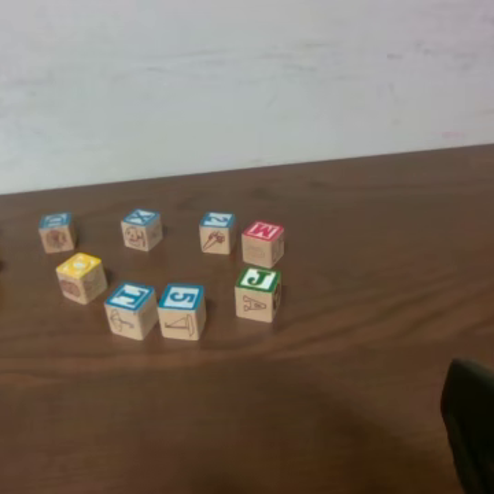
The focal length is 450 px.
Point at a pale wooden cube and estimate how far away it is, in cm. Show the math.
Pixel: (81, 276)
Endpoints: (61, 289), (104, 267)
Apparent span = sqrt((104 - 61)^2 + (289 - 267)^2) = 48 px
Real span ≈ 4.2 cm
Distance from the camera = focal length * real span / apparent span = 450 * 4.2 / 48 = 39.4 cm
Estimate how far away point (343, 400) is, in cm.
28.6
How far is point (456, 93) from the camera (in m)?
0.599
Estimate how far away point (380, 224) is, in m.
0.465
